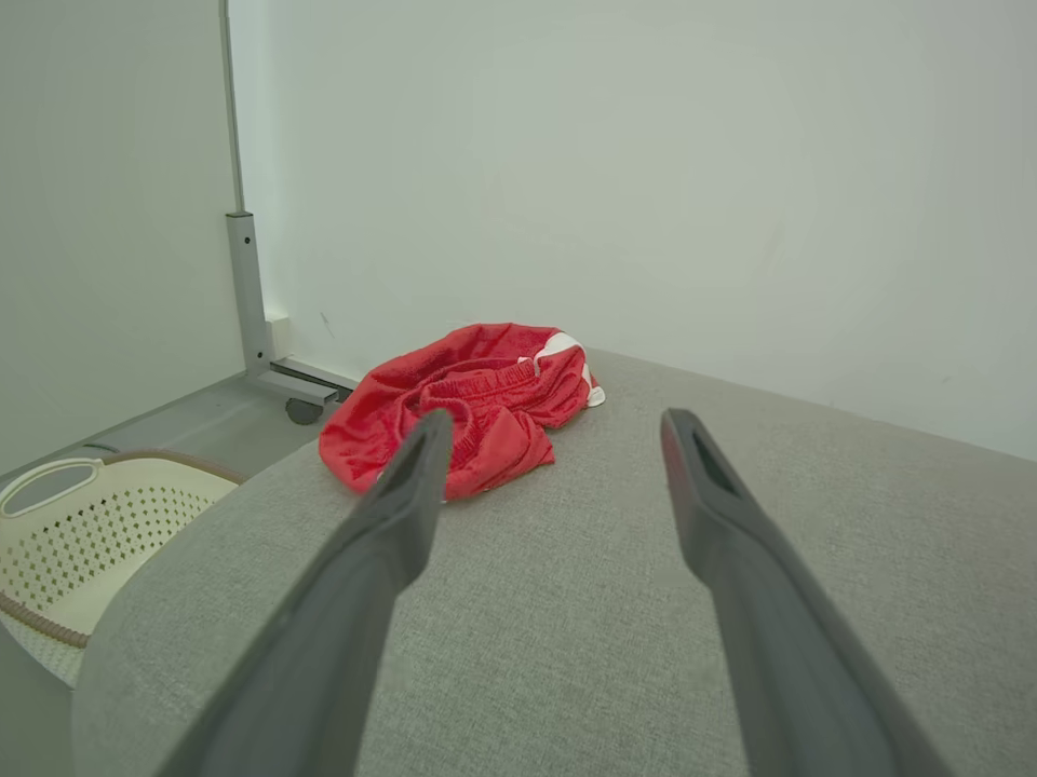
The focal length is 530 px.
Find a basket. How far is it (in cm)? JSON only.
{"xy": [65, 541], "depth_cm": 60.4}
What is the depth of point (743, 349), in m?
0.725
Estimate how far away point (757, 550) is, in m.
0.071
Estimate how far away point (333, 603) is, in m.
0.067
